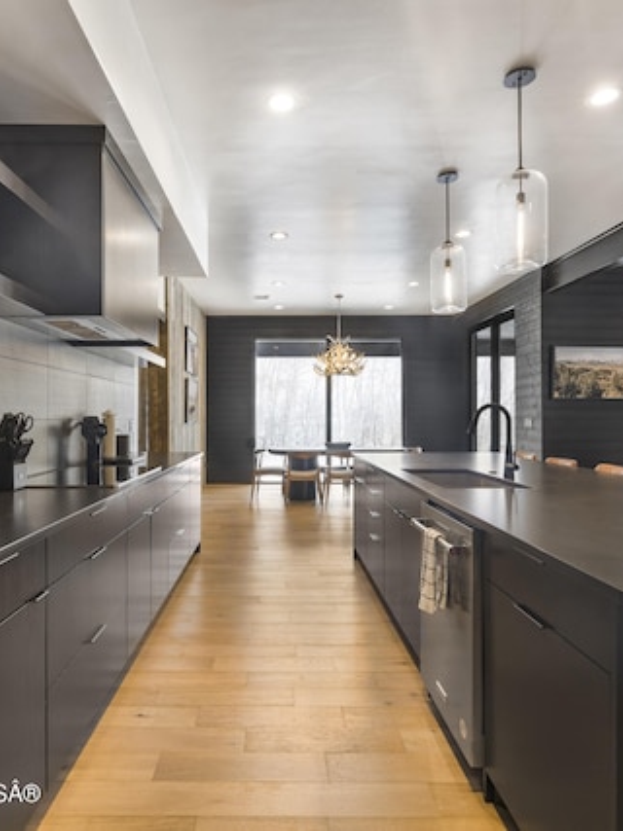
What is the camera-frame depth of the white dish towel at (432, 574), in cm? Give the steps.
Edge pixels: (431, 526), (433, 613)
Physical size parallel to the image plane ~ 31.3 cm
Apparent size = sqrt((433 - 431)**2 + (613 - 526)**2) = 87 px
Focal length ~ 560 px
Depth = focal length * physical size / apparent size = 560 * 31.3 / 87 = 201.5 cm
